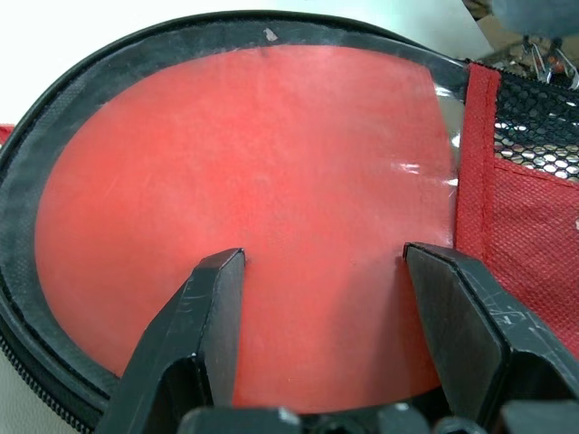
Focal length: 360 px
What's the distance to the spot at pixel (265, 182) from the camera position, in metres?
0.124
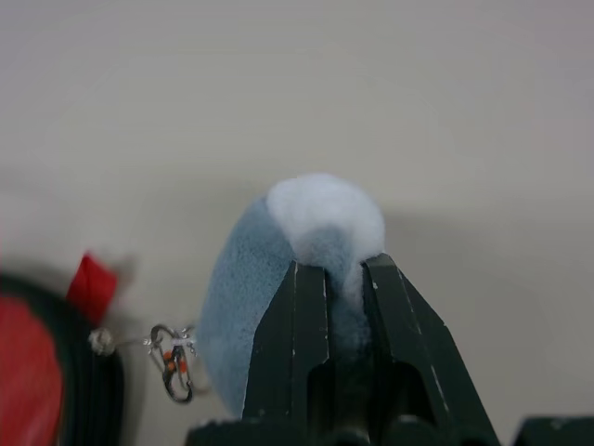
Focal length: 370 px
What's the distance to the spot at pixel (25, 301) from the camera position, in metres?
0.161
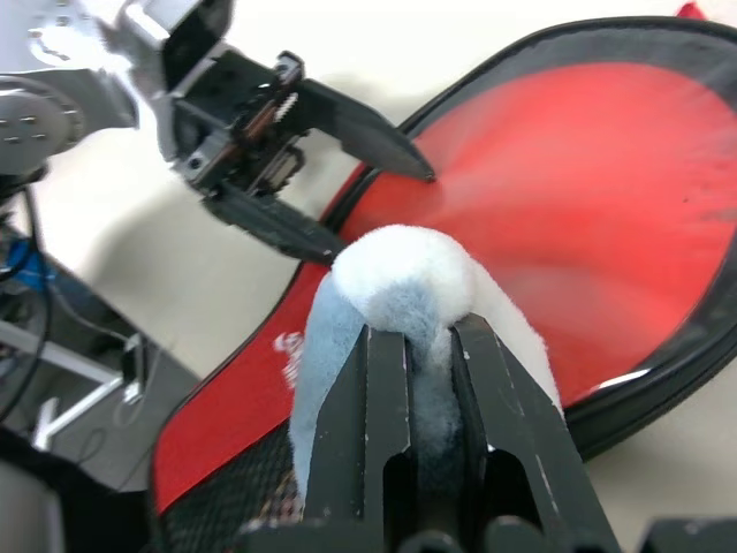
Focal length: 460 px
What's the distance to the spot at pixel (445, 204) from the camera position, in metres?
0.191
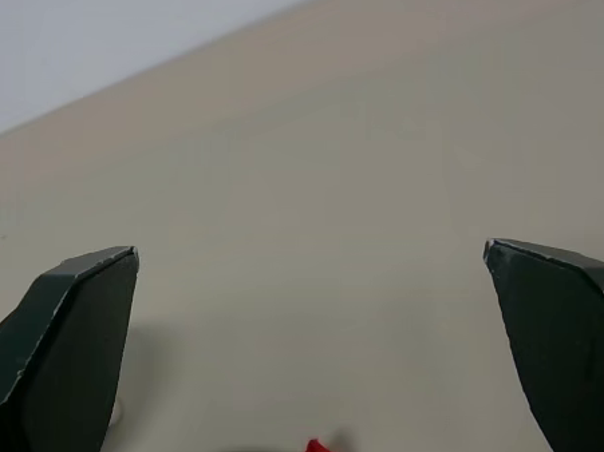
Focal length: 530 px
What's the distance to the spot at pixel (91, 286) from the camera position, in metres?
0.075
